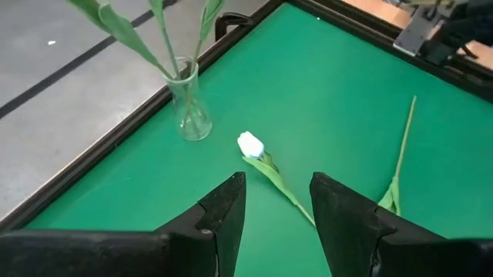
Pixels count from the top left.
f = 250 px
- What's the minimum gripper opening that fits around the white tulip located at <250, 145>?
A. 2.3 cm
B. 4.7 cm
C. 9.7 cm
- B.
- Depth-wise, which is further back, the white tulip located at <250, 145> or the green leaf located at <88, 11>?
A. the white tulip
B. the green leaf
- A.
